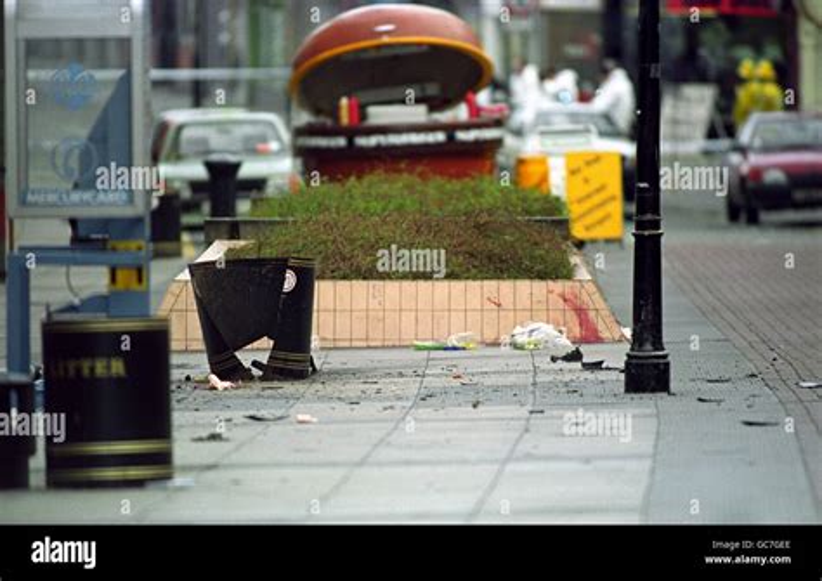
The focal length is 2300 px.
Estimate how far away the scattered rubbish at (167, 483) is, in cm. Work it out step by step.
Edges: (145, 484), (194, 484)
True size ≈ 21.9 cm
Size in pixels = 194 - 145 = 49 px
Depth = focal length × true size / size in pixels = 2300 × 21.9 / 49 = 1028.0 cm
